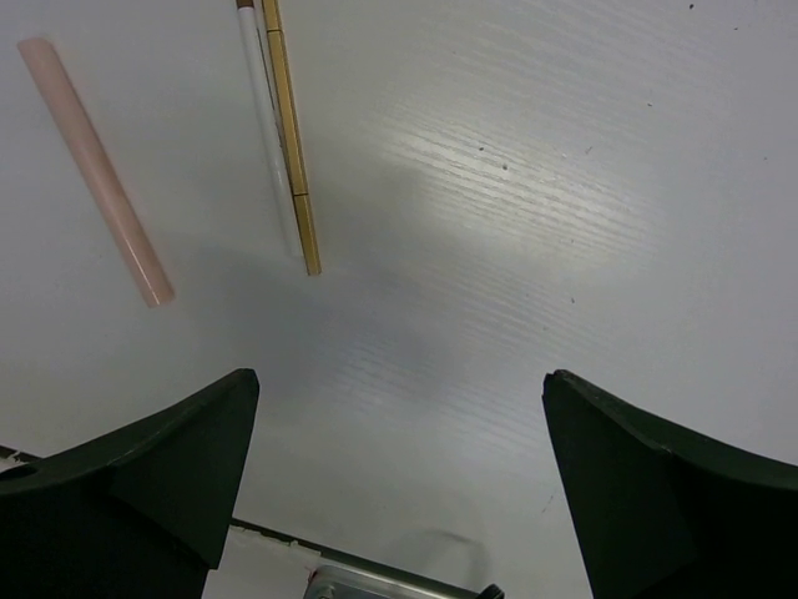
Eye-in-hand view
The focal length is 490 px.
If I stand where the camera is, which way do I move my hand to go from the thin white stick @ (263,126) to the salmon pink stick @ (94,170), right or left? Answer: left
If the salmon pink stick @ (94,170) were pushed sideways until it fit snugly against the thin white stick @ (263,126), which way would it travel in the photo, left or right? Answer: right
